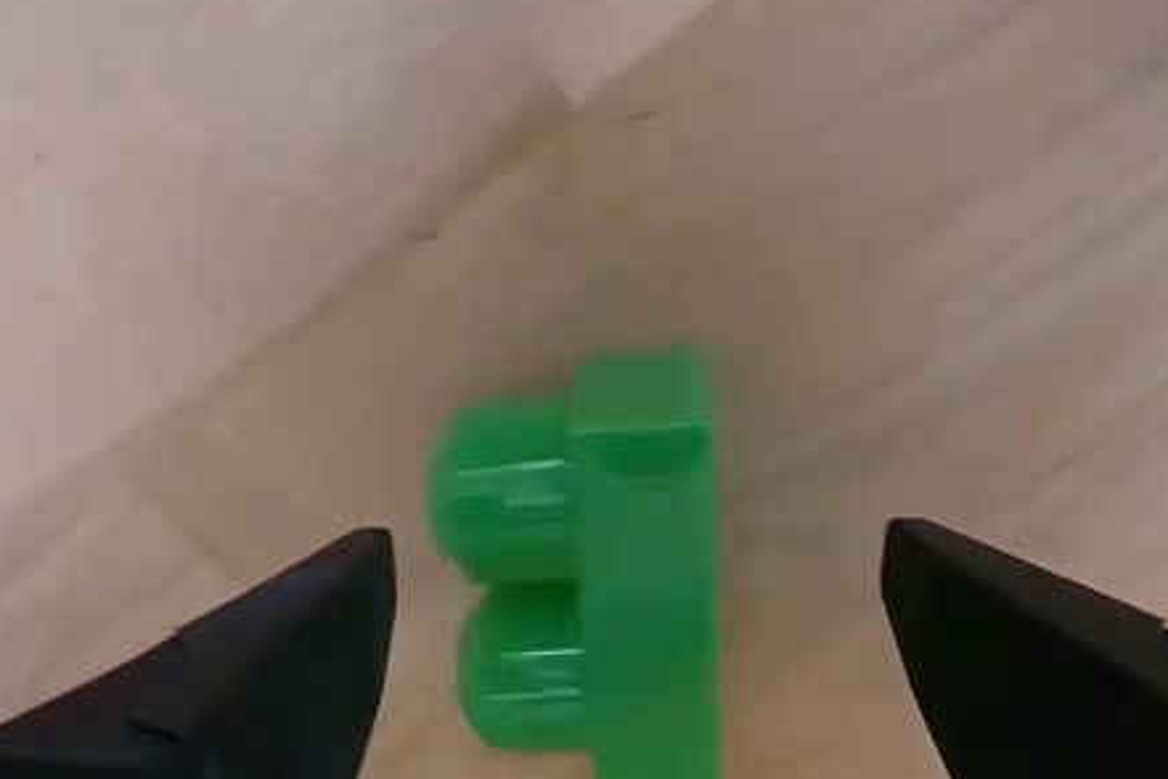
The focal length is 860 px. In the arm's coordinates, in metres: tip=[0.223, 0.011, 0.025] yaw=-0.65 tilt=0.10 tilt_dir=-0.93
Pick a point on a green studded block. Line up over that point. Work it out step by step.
Green studded block: pixel (594, 578)
Going straight down, the gripper lands at: (626, 568)
Error right in the image ≈ -0.004 m
Error up in the image ≈ -0.002 m
Image right, in the arm's axes = (cos(yaw), sin(yaw)) = (cos(-0.65), sin(-0.65)) = (0.796, -0.605)
Image up, in the arm's axes = (-sin(yaw), cos(yaw)) = (0.605, 0.796)
Move = error right · image right + error up · image up = -0.004 · (0.796, -0.605) + (-0.002) · (0.605, 0.796) = (-0.004, 0.001) m
New position = tip + move = (0.223, 0.011) + (-0.004, 0.001) = (0.219, 0.012) m
Distance to move = √((-0.004)² + 0.001²) = 0.004 m
Already lined up (within 0.02 m)? 0.004 < 0.02, so yes
